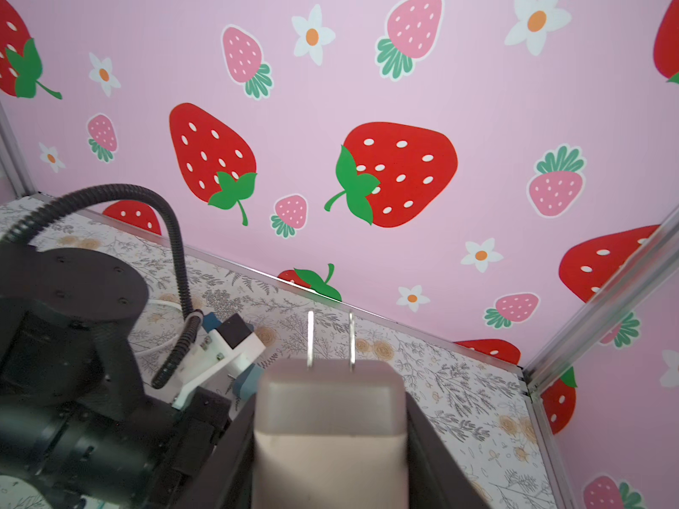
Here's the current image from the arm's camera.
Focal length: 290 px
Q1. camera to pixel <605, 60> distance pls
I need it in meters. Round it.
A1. 0.34

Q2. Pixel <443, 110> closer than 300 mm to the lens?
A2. nope

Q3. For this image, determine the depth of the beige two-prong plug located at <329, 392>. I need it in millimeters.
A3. 76

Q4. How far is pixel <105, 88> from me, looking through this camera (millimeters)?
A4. 500

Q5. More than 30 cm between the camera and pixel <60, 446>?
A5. nope

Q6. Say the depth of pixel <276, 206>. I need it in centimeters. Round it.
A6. 54

